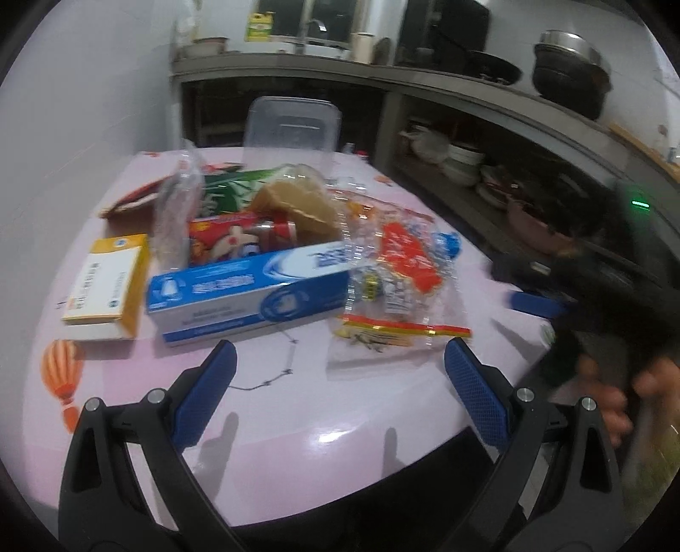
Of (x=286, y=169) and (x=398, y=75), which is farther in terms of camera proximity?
(x=398, y=75)

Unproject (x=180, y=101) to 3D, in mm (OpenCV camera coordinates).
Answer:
(-732, -766, 827)

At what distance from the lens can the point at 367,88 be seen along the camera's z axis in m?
1.300

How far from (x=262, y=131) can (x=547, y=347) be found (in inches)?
17.51

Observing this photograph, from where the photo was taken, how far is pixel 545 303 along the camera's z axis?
0.191m

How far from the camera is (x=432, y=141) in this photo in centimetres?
100.1

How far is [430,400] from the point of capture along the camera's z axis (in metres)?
0.182

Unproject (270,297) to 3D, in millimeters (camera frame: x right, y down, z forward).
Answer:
(-56, 21, 198)

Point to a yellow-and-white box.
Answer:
(106, 285)

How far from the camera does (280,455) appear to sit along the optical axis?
0.137m

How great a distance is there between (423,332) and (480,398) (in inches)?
5.04

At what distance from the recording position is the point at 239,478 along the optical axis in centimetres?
11.8

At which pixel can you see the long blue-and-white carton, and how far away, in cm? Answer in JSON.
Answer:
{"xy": [251, 289], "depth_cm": 18.6}

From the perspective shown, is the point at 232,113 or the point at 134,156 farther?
the point at 232,113

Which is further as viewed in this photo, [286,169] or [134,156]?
[134,156]

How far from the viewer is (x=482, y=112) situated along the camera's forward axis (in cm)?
60.1

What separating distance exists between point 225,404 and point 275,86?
4.469 feet

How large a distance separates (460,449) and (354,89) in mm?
1672

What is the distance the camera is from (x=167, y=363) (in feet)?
0.553
